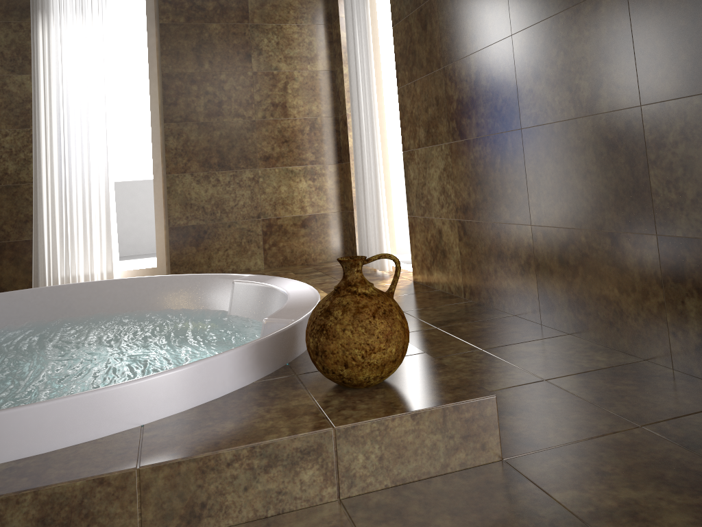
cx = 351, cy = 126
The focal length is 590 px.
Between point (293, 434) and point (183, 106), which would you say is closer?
point (293, 434)

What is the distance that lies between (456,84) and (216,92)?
213 cm

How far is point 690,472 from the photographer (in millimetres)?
1059

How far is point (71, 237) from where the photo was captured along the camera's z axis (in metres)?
3.82

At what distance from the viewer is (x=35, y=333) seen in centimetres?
222

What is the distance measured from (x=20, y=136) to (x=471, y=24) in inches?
118

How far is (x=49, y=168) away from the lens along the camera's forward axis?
151 inches

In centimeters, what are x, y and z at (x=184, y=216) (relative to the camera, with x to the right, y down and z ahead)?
(-115, 62, 409)

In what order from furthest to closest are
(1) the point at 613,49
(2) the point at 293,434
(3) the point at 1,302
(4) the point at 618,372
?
(3) the point at 1,302, (1) the point at 613,49, (4) the point at 618,372, (2) the point at 293,434

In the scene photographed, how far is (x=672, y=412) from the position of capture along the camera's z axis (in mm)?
1315

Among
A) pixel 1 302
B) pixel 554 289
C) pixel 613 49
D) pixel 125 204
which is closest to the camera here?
pixel 613 49

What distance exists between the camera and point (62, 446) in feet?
3.51

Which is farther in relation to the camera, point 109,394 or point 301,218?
point 301,218

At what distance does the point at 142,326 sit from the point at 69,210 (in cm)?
191

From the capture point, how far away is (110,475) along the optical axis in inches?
37.6

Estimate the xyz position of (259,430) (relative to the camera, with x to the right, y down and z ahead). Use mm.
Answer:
(-167, 554, 1082)

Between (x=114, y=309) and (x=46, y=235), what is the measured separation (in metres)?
1.52

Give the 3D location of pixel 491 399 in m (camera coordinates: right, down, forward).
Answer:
(0.28, 0.53, 1.17)

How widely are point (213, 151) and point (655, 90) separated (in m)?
3.17

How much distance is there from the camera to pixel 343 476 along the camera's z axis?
1064 millimetres

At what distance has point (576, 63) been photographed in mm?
1904

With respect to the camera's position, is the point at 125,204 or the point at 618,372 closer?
the point at 618,372

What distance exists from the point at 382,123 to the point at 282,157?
0.77m
